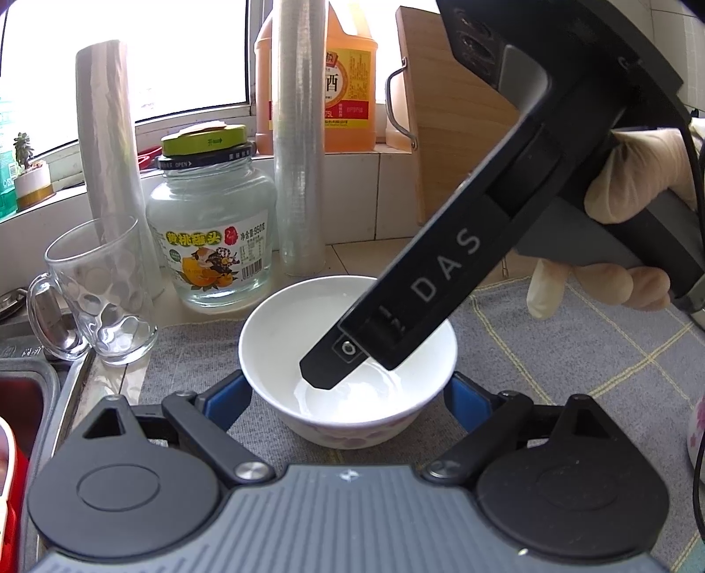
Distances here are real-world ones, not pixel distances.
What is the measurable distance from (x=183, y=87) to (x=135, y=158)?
21.6 cm

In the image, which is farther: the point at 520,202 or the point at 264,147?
the point at 264,147

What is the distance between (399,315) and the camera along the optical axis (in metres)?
0.077

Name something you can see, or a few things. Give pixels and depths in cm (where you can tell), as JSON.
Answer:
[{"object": "wooden cutting board", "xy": [449, 102], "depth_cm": 27.7}, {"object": "grey cloth mat", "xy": [573, 352], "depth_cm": 22.6}, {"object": "lidded glass jar", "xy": [211, 229]}, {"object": "glass mug", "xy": [97, 290]}, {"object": "orange bottle", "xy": [347, 79], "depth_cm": 29.5}]

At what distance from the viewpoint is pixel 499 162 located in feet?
0.205

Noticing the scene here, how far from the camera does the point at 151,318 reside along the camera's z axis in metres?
0.231

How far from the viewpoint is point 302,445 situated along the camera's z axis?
16.4 centimetres

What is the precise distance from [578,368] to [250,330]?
9.48 inches

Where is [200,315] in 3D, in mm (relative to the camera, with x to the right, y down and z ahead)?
(-126, 17, 261)

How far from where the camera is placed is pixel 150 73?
12.82 inches

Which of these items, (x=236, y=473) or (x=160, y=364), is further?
(x=160, y=364)

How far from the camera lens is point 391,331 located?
0.256 ft

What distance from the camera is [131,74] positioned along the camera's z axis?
0.624 ft

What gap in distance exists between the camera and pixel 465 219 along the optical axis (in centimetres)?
6.8

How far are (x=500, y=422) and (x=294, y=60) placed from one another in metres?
0.279

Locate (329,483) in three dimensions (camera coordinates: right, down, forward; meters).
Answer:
(-0.004, 0.036, 0.056)

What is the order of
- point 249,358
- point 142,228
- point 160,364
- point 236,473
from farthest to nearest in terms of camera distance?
point 142,228
point 160,364
point 249,358
point 236,473
